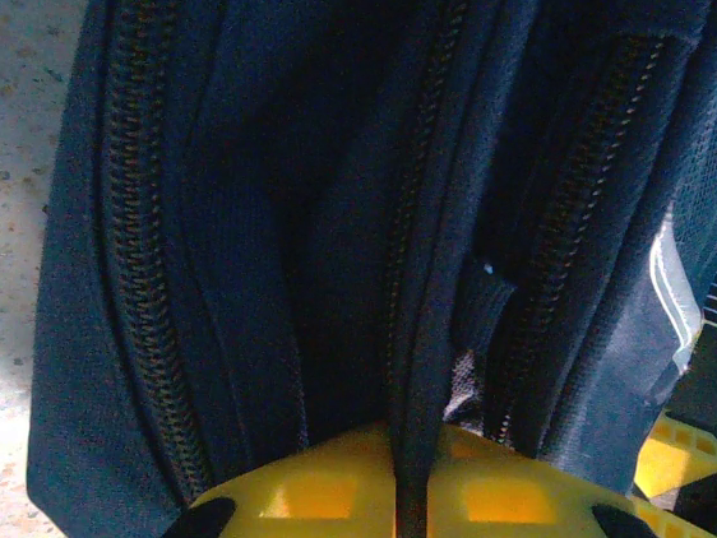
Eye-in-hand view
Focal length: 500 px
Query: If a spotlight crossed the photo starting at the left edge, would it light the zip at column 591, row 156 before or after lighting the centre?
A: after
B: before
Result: A
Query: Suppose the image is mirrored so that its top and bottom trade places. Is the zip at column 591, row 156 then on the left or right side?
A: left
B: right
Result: B
